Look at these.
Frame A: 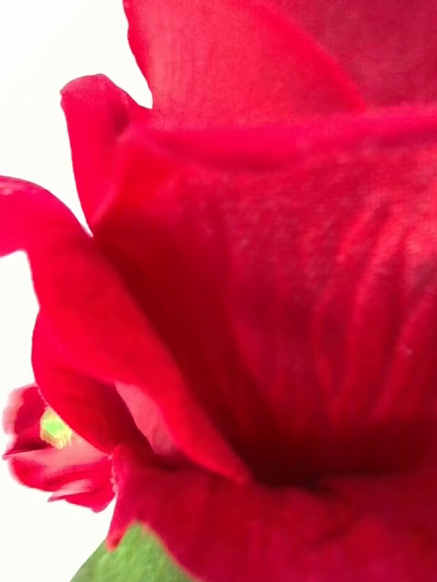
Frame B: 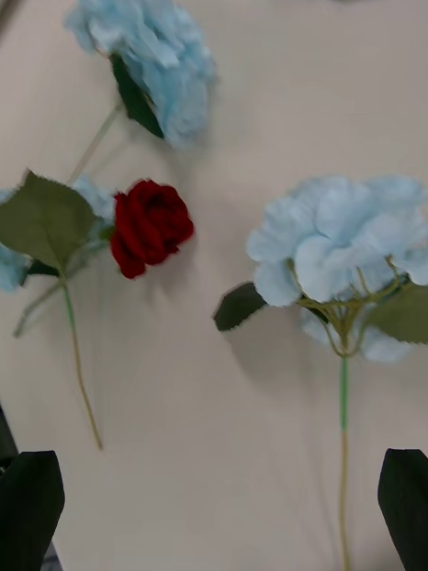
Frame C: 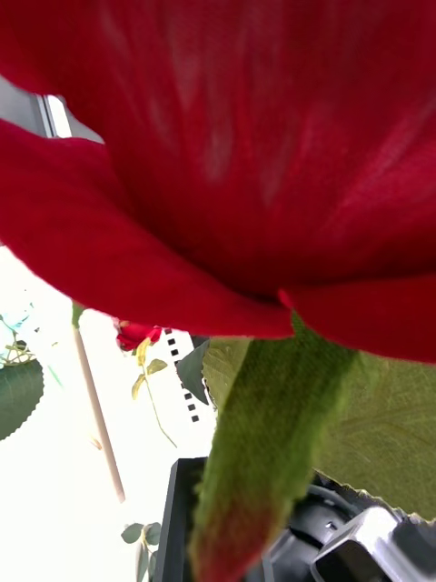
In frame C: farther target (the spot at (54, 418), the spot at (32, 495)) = The spot at (54, 418).
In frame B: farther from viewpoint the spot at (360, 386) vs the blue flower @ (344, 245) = The spot at (360, 386).
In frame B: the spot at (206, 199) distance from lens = 0.358 meters.
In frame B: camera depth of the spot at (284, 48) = 0.337 meters.
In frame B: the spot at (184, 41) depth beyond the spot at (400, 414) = 0.066 meters.
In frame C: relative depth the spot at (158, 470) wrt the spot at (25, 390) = 0.308 meters.
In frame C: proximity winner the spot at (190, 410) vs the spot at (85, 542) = The spot at (85, 542).
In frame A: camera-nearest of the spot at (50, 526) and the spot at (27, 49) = The spot at (27, 49).
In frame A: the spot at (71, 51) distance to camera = 0.204 meters.
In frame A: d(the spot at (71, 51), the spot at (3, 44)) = 0.032 meters.
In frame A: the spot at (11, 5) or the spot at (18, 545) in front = The spot at (11, 5).
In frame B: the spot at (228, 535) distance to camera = 0.307 meters.
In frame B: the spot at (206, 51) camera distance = 0.343 meters.
